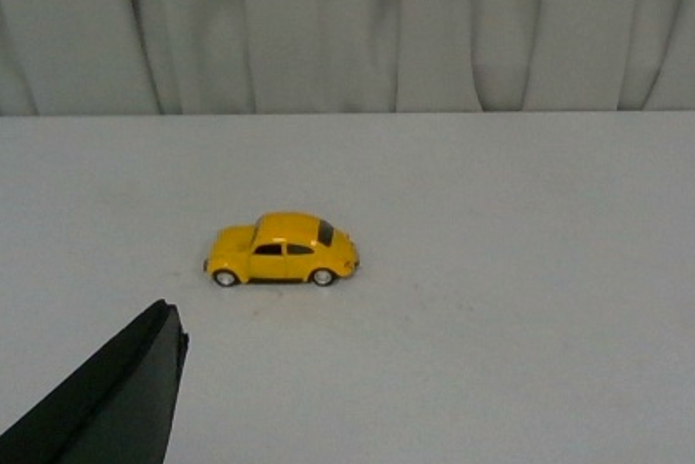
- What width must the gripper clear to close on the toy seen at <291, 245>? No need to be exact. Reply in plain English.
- Probably around 46 millimetres.
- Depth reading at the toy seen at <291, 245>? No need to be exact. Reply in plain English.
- I'd estimate 460 millimetres.
